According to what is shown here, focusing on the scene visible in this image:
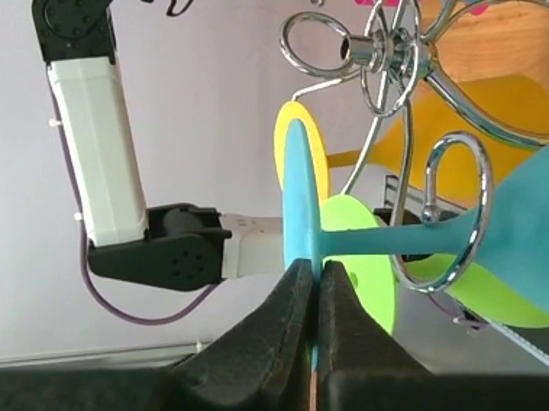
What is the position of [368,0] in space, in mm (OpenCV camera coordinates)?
(115, -250, 674)

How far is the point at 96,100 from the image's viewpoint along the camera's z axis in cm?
51.8

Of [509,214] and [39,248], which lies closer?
[509,214]

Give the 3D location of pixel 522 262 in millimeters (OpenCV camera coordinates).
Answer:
(69, 16, 149)

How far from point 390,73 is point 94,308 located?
31.65 inches

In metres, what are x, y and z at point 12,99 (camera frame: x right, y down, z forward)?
(-0.369, -0.151, 0.843)

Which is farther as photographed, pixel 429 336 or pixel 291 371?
pixel 429 336

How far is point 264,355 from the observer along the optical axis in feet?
0.279

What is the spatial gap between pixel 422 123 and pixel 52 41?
32.6cm

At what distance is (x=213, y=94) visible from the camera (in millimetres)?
902

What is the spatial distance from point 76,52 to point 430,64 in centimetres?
35.8

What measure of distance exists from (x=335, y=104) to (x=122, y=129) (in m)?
0.491

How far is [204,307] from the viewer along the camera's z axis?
981 millimetres

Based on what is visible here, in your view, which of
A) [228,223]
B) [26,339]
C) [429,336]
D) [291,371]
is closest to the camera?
[291,371]

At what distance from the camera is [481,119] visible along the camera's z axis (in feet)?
0.802

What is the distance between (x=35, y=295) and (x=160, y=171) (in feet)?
0.879

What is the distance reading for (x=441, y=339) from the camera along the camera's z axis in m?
0.829

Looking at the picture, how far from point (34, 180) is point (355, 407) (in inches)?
36.02

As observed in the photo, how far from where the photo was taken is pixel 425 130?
0.341m

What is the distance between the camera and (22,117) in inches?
33.51

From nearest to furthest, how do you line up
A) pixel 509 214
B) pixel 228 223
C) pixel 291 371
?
1. pixel 291 371
2. pixel 509 214
3. pixel 228 223

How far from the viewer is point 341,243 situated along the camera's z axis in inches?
5.99

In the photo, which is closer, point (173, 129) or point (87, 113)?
point (87, 113)
